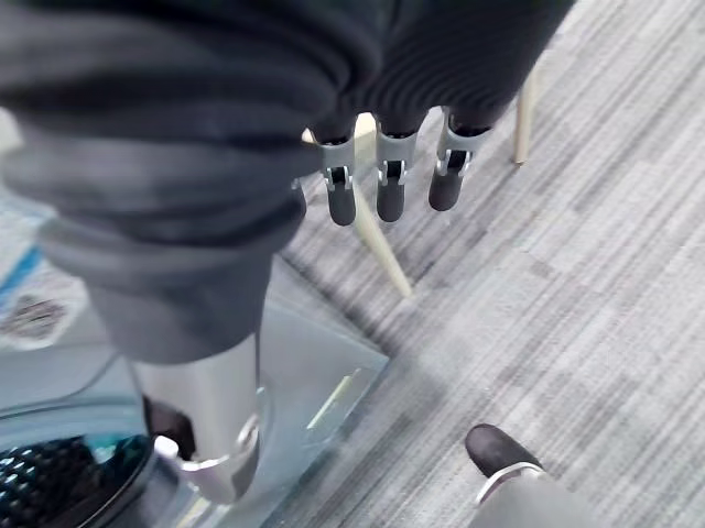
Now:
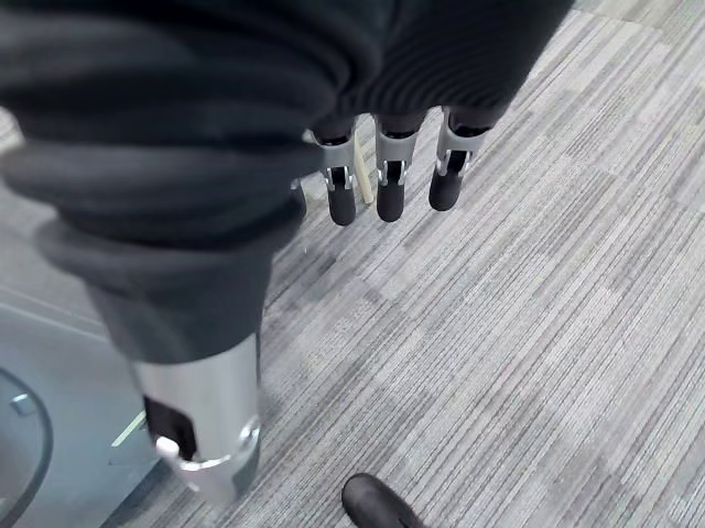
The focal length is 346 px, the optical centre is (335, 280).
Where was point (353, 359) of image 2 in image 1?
[525, 339]
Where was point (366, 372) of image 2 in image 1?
[544, 354]
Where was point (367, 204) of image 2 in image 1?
[517, 163]
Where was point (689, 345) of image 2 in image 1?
out of view
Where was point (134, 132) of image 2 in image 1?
on the gripper
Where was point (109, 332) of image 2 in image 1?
on the gripper
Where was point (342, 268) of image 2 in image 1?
[496, 240]
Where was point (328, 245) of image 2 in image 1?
[475, 215]
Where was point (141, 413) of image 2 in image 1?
[330, 396]
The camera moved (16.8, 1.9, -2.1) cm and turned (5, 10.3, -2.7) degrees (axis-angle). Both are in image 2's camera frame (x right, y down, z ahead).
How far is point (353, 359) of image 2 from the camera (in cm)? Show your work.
In image 1: (525, 339)
Lens distortion: small
Without the rotation = (525, 339) rotated by (-5, -10.3, 2.7) degrees = (450, 372)
Disparity in x = 450 - 353 = 97 px
Pixels from centre = 450 - 335 = 115 px
Depth = (focal length * move right - pixels from centre * move ahead) / disparity = (346 * 16.8 - 115 * (-2.1)) / 97 = (5812.8 - (-241.5)) / 97 = 6054.3 / 97 = 62.4 cm
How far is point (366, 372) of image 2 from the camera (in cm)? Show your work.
In image 1: (544, 354)
Lens distortion: small
Without the rotation = (544, 354) rotated by (-5, -10.3, 2.7) degrees = (466, 386)
Disparity in x = 466 - 366 = 100 px
Pixels from centre = 466 - 335 = 131 px
Depth = (focal length * move right - pixels from centre * move ahead) / disparity = (346 * 16.8 - 131 * (-2.1)) / 100 = (5812.8 - (-275.1)) / 100 = 6087.9 / 100 = 60.9 cm
